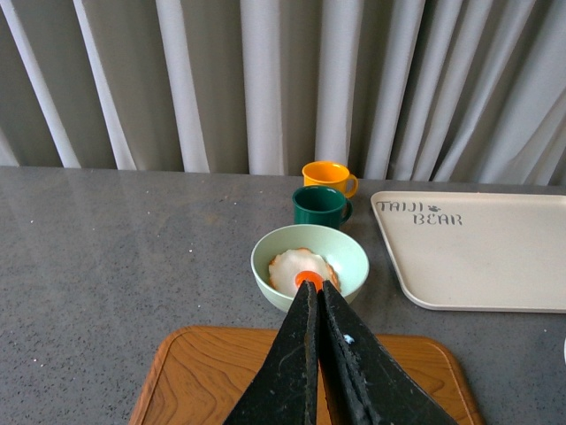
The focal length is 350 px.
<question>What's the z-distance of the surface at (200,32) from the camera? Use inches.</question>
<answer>22</answer>
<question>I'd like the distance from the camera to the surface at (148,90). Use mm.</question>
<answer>642</answer>
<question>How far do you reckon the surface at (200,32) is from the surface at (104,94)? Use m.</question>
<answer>0.20</answer>
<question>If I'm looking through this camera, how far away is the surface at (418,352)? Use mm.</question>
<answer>343</answer>
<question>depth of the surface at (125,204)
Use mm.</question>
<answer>603</answer>
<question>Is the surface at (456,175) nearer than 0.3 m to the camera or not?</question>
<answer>no</answer>
